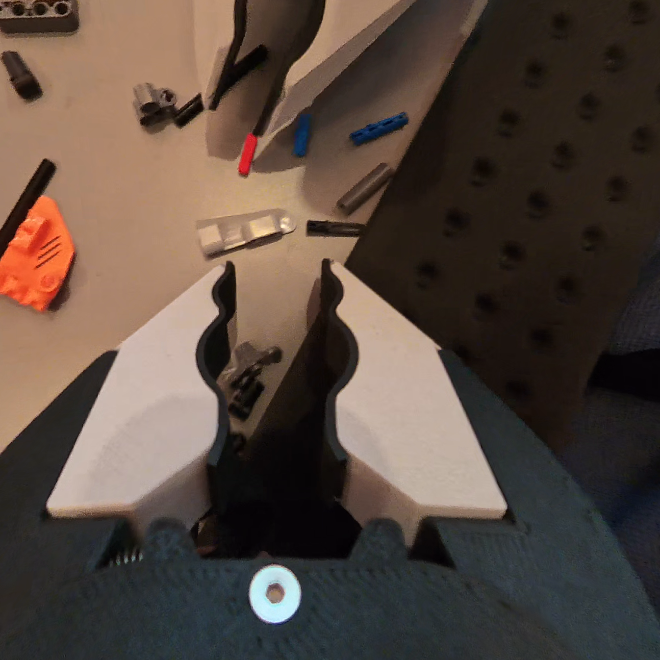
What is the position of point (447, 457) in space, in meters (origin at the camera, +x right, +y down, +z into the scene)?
(0.019, 0.021, 0.074)

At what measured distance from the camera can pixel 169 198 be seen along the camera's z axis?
0.154 meters

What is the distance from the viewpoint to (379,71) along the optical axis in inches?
6.65

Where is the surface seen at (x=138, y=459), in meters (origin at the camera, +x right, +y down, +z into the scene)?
(-0.032, 0.022, 0.067)

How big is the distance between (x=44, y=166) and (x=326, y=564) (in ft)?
0.547

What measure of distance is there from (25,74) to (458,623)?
20.2 centimetres

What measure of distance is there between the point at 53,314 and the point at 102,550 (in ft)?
0.407

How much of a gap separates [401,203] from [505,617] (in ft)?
0.429

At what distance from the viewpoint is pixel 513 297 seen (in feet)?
0.516

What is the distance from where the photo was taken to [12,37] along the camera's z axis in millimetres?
142

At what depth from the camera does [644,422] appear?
0.547ft

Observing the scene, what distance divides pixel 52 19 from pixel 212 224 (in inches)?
3.90

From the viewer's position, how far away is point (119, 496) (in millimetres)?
62

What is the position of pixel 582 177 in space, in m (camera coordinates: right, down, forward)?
(0.091, -0.057, 0.162)

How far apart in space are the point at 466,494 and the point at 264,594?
0.112ft

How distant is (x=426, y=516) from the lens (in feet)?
0.216

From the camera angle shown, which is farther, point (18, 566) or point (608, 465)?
point (608, 465)

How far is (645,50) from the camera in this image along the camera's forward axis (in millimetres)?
166

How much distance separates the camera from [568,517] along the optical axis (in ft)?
0.222
